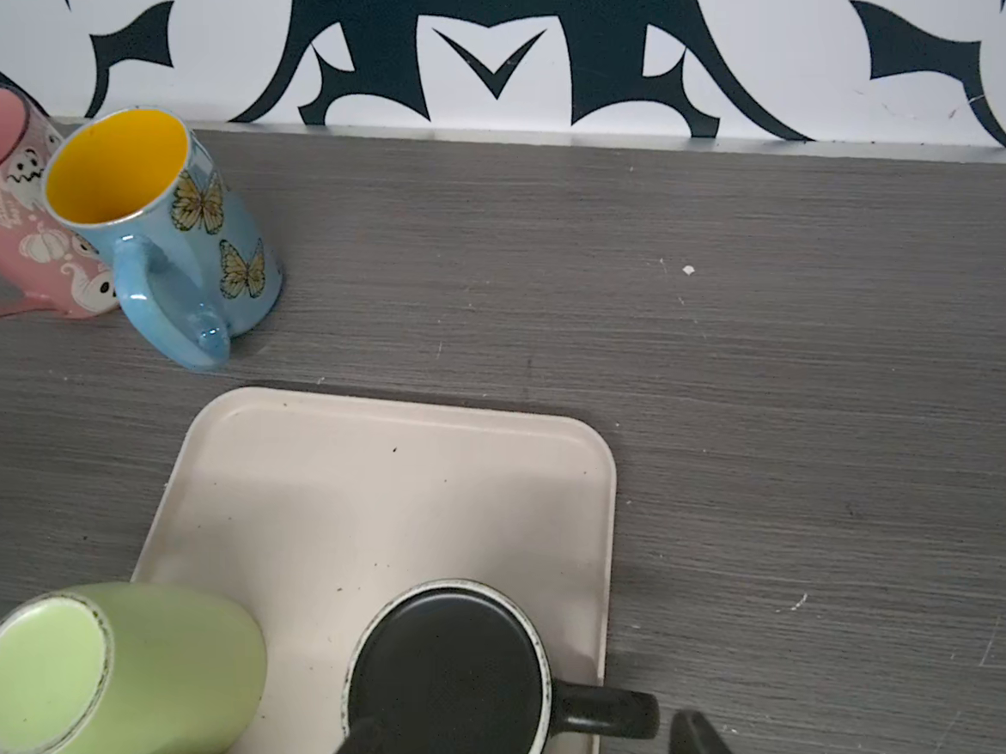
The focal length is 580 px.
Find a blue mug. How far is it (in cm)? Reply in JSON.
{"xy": [133, 185], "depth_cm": 36.1}
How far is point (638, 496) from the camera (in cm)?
34.0
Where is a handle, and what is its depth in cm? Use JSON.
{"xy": [592, 708], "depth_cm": 22.2}
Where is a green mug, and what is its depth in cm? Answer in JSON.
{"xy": [116, 676], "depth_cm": 22.5}
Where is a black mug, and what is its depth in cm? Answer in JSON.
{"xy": [466, 701], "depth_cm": 21.6}
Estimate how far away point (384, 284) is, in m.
0.42
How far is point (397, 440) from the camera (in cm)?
36.3
